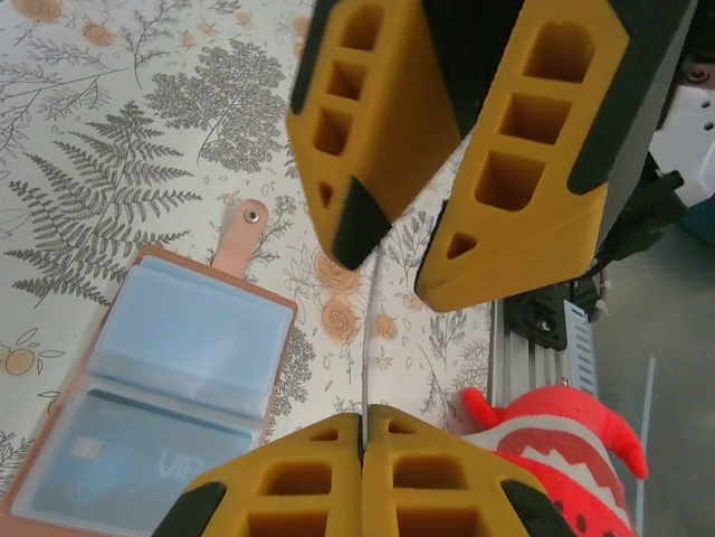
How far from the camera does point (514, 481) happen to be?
6.2 centimetres

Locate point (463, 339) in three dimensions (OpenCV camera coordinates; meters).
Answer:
(0.090, 0.058, 0.360)

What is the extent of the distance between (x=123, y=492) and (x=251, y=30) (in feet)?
1.289

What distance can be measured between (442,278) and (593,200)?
2.9 centimetres

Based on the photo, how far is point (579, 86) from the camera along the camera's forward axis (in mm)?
74

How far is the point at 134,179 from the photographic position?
28.6 cm

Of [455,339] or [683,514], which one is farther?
[683,514]

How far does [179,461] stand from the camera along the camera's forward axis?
219 millimetres

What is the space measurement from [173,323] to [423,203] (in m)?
0.259

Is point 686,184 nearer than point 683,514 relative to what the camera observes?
Yes

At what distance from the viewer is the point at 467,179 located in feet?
0.275

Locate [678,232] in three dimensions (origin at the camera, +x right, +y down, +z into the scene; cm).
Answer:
(51.8, -5.8, 69.1)

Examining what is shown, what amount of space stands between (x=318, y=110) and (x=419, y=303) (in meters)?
0.269

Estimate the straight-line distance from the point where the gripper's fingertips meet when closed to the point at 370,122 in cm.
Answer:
6.7

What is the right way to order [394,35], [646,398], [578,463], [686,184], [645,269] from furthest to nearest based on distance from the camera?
[645,269] → [646,398] → [686,184] → [578,463] → [394,35]

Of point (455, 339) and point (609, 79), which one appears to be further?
point (455, 339)

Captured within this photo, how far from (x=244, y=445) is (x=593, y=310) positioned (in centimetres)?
40.0

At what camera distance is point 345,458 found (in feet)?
0.231

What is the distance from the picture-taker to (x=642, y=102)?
0.225 ft

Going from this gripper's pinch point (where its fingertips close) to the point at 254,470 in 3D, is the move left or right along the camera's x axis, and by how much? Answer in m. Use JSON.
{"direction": "left", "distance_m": 0.017}

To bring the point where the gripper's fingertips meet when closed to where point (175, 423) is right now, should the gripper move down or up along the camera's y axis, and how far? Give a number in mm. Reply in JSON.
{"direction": "down", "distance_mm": 45}

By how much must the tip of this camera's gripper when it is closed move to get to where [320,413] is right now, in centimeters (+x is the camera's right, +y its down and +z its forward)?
(-2.2, 5.5, 18.0)

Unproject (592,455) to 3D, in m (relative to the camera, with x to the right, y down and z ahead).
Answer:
(0.138, 0.108, 0.251)

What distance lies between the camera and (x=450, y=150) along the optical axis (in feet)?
0.437

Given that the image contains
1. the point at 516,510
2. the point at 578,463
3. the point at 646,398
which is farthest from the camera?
the point at 646,398

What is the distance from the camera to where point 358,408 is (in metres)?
0.287

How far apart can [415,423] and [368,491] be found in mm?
25
